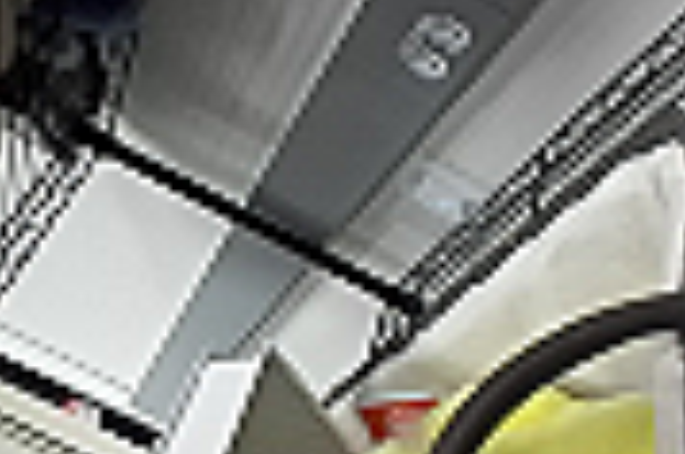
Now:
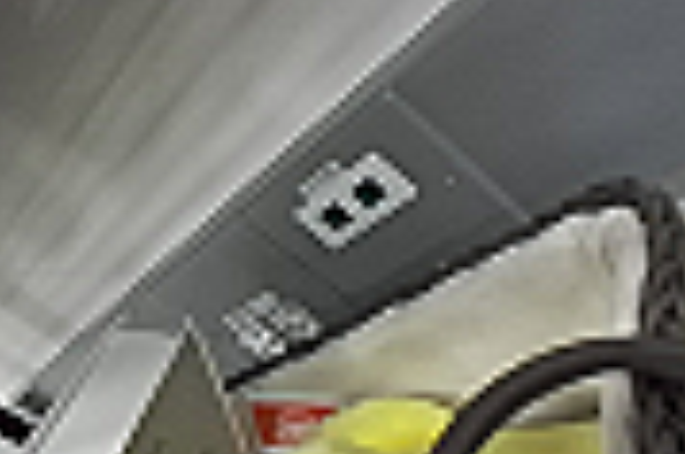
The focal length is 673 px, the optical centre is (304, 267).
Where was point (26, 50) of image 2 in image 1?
out of view
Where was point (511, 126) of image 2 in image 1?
out of view
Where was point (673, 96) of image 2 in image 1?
out of view
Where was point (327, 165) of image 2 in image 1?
out of view
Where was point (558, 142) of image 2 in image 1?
out of view
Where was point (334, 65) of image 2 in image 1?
out of view
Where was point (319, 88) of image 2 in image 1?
out of view
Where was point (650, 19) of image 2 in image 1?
out of view
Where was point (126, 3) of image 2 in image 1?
out of view
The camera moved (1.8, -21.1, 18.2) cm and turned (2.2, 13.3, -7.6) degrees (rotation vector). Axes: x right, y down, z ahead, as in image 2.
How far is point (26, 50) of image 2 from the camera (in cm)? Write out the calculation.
Same point in image 1: out of view, so can't triangulate
Depth ~ 41.6 cm
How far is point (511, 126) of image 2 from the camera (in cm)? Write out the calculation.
Same point in image 1: out of view, so can't triangulate
Depth ~ 30.9 cm
